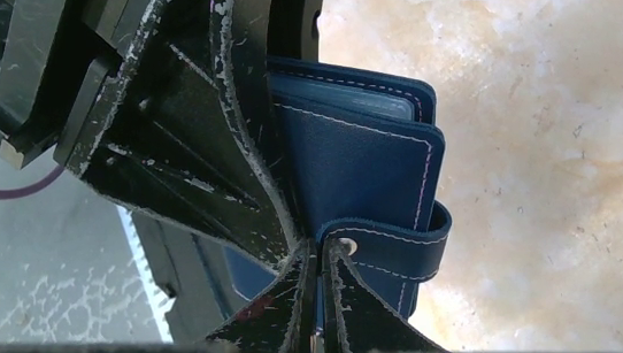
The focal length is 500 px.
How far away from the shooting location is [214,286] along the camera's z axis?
34.9 cm

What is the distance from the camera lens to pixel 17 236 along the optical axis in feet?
1.679

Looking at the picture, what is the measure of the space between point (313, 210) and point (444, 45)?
171mm

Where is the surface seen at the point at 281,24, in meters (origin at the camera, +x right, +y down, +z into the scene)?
(-0.008, -0.042, 0.139)

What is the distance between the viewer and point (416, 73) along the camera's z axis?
285mm

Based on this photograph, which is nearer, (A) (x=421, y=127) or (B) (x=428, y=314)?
(A) (x=421, y=127)

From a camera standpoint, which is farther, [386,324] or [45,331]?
[45,331]

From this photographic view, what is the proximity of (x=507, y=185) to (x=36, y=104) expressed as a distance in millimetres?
209

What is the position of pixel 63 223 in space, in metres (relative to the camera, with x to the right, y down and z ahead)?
(-0.227, 0.043, 0.466)

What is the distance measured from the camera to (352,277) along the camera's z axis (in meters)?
0.110

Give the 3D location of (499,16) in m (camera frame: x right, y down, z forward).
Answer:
(0.101, -0.085, 0.261)

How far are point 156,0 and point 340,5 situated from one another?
0.243 meters

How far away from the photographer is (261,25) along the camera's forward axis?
112 mm

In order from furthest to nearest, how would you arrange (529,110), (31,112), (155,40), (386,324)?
1. (529,110)
2. (31,112)
3. (155,40)
4. (386,324)

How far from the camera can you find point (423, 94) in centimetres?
12.6

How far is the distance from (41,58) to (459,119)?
0.209 metres

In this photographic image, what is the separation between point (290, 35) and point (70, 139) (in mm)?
66

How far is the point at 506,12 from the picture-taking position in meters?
0.259

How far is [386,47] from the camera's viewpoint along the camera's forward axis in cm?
29.9

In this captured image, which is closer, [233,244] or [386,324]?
[386,324]

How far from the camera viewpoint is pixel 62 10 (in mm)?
103

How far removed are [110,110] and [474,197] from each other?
0.630 feet

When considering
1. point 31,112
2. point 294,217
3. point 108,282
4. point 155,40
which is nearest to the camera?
point 155,40
